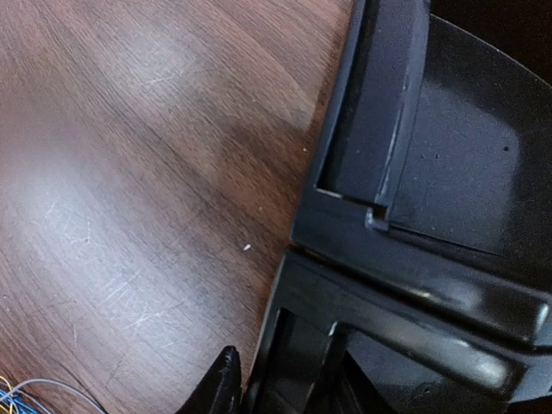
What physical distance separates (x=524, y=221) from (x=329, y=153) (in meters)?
0.112

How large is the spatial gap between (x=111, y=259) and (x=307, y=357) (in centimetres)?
8.9

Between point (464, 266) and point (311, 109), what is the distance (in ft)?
0.256

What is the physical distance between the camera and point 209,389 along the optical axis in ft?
0.214

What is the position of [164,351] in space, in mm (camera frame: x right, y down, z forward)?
(-51, 65, 111)

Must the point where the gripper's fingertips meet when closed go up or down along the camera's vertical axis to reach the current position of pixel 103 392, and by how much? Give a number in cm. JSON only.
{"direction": "down", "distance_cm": 4.5}

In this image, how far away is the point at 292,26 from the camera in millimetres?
104

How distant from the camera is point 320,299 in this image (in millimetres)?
66

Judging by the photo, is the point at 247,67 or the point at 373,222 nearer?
the point at 373,222

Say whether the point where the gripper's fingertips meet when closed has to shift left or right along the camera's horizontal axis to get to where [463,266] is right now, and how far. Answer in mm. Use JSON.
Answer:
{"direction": "right", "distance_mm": 36}

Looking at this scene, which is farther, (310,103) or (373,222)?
(310,103)

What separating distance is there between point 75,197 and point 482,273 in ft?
0.474

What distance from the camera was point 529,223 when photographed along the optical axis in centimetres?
10.6

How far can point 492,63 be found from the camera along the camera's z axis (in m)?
0.104

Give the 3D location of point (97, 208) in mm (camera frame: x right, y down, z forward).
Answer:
(-77, 1, 107)

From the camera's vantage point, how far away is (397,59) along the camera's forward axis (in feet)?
0.211

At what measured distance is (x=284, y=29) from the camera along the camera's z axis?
0.342 feet

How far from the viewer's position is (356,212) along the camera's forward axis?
65mm

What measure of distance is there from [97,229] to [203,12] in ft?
0.338

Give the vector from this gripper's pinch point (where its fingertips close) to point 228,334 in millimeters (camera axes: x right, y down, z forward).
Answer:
(-23, -2, 19)

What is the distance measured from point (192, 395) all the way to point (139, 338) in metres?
0.064

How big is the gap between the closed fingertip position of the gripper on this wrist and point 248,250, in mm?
43

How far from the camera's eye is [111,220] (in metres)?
0.108

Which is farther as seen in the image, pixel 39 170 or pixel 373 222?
pixel 39 170

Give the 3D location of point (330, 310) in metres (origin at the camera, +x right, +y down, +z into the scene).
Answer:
(0.012, 0.024, 0.064)
